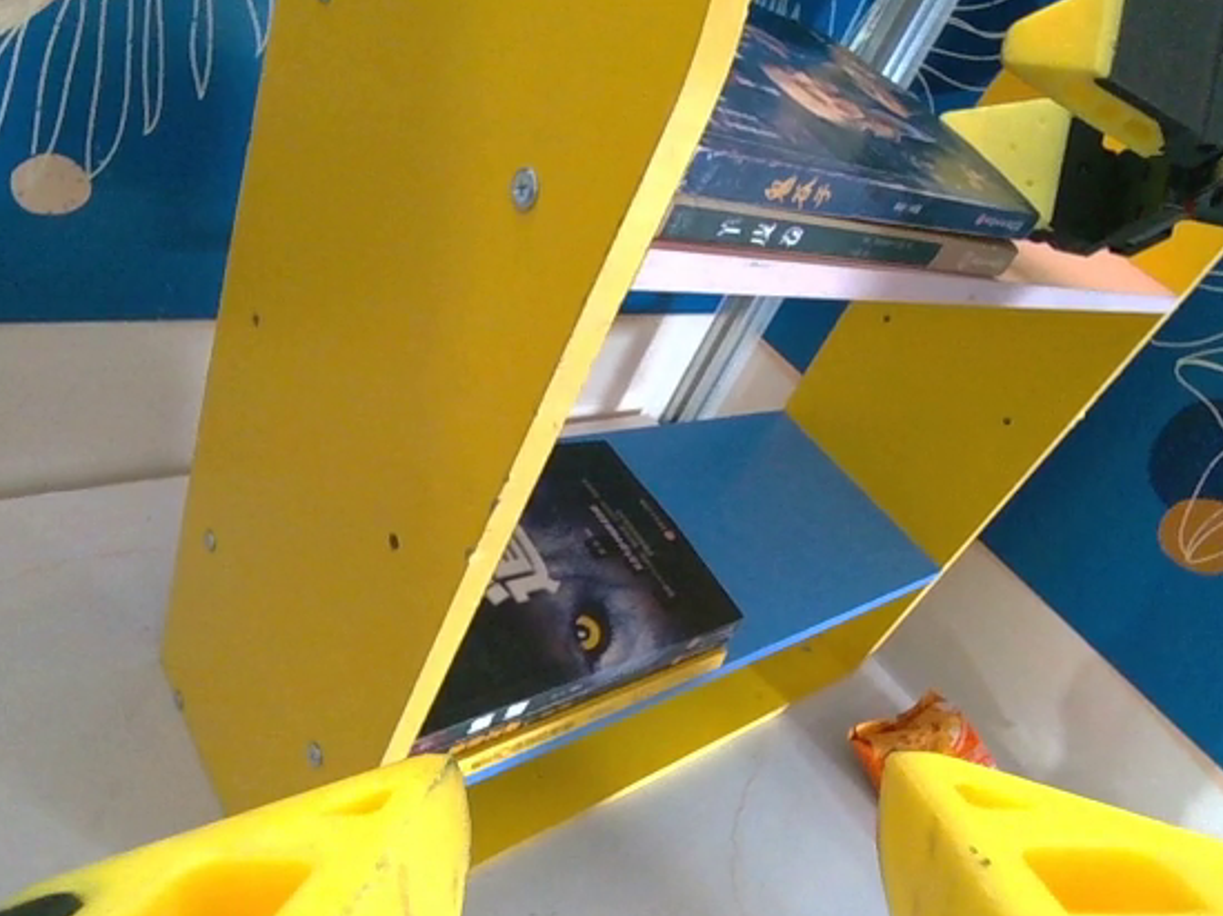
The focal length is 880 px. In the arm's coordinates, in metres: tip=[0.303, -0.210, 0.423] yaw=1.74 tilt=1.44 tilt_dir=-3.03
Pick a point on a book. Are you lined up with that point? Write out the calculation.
Book: pixel (808, 134)
Going straight down, the gripper lands: below the picture
Offset right in the picture ≈ 0.029 m
Offset up in the picture ≈ 0.214 m
Picture right, in the arm's axes = (cos(yaw), sin(yaw)) = (cos(1.74), sin(1.74)) = (-0.168, 0.986)
Picture up, in the arm's axes = (-sin(yaw), cos(yaw)) = (-0.986, -0.168)
Move = offset right × picture right + offset up × picture up = 0.029 × (-0.168, 0.986) + 0.214 × (-0.986, -0.168) = (-0.216, -0.007) m
Target = tip + move = (0.303, -0.210) + (-0.216, -0.007) = (0.087, -0.217) m
Length of the move = √((-0.216)² + (-0.007)²) = 0.216 m
Lined up (within 0.02 m)? 0.216 ≥ 0.02, so no
